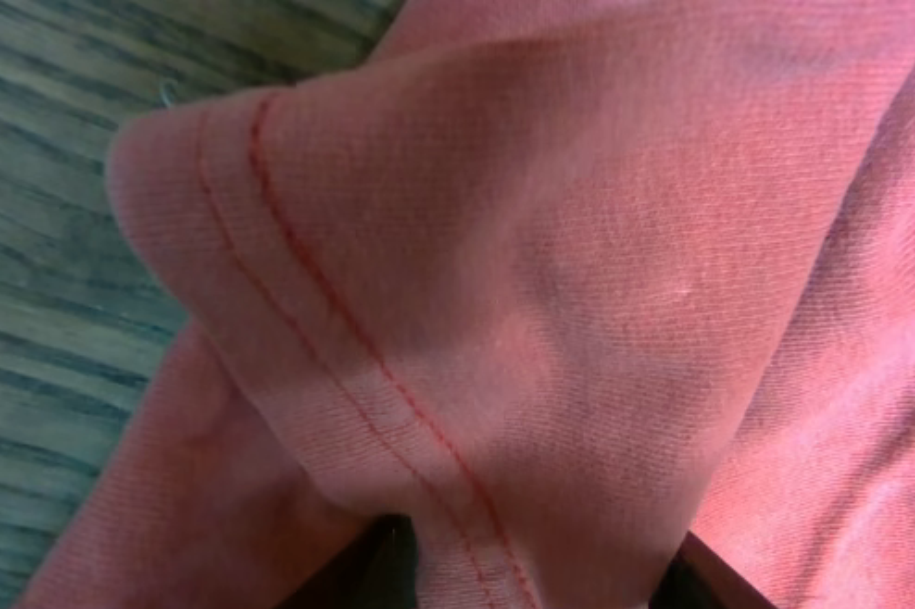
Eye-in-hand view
The image puts the stitched hem @ (386, 387) at a depth of 0.085 m.
Aiming the tool tip at the stitched hem @ (386, 387) without moving forward requires 0.020 m left and 0.028 m up.
